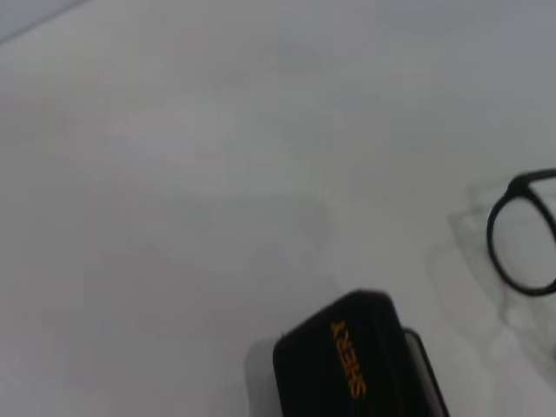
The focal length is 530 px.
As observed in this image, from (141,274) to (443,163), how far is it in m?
0.209

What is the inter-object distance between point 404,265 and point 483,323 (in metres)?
0.053

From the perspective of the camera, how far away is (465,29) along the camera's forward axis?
423 mm

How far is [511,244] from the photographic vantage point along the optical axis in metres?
0.324

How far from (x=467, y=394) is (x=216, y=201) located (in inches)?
6.94

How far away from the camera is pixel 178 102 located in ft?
1.195

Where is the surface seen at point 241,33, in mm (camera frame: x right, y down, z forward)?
(-23, -137, 410)

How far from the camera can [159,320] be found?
292 millimetres

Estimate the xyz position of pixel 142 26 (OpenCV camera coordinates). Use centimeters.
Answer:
(-9.7, -13.8, 39.9)

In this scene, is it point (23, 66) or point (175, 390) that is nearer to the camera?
point (175, 390)

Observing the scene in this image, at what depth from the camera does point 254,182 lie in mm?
337

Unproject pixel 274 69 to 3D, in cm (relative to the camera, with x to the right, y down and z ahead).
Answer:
(0.1, -10.5, 39.3)

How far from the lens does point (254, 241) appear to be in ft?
1.035

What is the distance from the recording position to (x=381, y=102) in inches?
15.18

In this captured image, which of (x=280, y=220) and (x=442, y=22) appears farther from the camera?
(x=442, y=22)

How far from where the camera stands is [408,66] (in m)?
0.406

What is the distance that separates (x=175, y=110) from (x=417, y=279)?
192 millimetres

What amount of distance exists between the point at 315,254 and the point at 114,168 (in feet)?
0.445

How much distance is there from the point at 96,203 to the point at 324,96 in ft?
0.574

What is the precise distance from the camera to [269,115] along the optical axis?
14.48 inches
